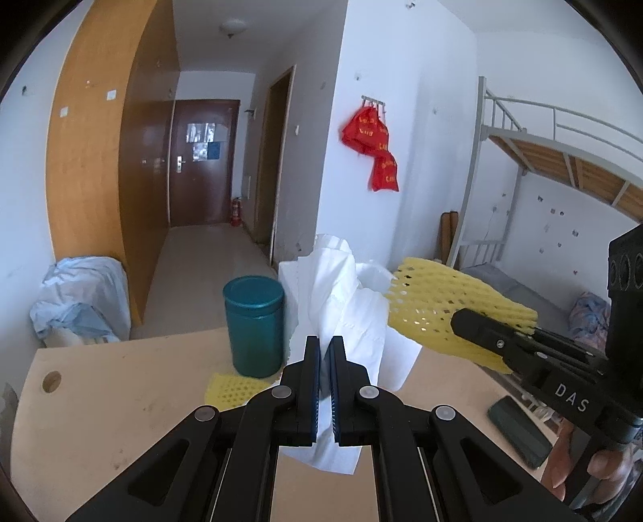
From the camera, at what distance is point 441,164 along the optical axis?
1857 mm

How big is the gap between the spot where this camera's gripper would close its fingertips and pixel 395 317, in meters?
0.07

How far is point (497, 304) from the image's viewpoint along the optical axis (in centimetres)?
13.4

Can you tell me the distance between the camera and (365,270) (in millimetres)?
418

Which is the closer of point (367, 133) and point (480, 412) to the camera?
point (480, 412)

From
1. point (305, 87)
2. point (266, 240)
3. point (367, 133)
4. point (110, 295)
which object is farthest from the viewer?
point (266, 240)

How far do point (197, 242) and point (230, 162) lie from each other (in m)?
1.41

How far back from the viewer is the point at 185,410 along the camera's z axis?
0.28 m

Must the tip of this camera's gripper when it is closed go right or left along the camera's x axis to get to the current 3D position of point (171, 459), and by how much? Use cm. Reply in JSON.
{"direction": "left", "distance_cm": 4.2}

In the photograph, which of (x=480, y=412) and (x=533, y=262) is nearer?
(x=480, y=412)

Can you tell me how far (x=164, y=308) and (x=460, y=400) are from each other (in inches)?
74.76

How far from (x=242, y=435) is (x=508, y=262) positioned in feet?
8.06

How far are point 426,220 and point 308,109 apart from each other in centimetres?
140.0

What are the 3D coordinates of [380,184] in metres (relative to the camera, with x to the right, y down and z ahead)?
(0.393, -0.647, 1.566)

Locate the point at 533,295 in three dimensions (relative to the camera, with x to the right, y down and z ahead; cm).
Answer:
(170.3, 13.1, 145.2)

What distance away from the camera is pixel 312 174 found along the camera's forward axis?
1565 millimetres

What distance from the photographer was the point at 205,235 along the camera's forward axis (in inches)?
121.27

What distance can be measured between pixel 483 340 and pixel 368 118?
1577 millimetres

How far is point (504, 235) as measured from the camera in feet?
5.87

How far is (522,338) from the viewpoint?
102 millimetres

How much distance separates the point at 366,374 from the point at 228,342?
39.7 centimetres

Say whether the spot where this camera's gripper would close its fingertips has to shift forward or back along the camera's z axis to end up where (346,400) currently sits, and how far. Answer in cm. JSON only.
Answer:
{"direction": "back", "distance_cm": 5.3}

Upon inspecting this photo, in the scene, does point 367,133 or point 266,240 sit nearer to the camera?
point 367,133

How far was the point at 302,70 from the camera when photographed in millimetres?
1488

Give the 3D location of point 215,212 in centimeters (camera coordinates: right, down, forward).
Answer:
(-167.9, -104.6, 351.3)

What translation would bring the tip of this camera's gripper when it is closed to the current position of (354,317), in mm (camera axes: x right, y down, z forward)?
(18, -13, 9)

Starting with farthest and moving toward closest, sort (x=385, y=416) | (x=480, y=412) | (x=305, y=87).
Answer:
(x=305, y=87)
(x=480, y=412)
(x=385, y=416)
